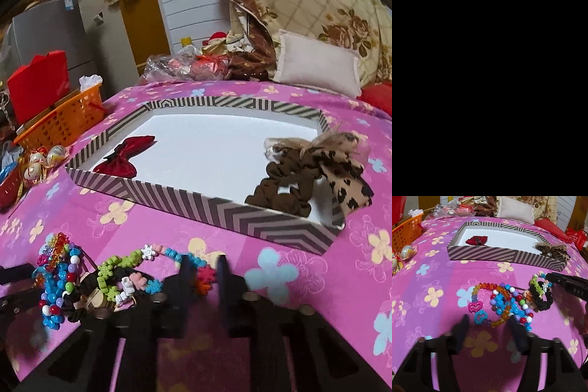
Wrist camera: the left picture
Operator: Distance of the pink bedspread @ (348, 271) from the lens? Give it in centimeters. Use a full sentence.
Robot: From the lens, the pink bedspread @ (348, 271) is about 9.6 cm away.
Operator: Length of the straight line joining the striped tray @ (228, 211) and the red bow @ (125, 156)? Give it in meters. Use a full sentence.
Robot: The real-world distance between the striped tray @ (228, 211) and the red bow @ (125, 156) is approximately 0.186 m.
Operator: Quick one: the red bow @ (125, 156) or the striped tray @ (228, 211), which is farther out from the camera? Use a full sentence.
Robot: Checking the striped tray @ (228, 211) against the red bow @ (125, 156), the farther from the camera turns out to be the red bow.
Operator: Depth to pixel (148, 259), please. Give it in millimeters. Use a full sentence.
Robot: The distance from the camera to pixel (148, 259) is 139 mm.
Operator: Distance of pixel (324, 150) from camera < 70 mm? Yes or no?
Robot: No.
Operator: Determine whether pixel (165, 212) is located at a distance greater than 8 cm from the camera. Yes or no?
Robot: Yes.
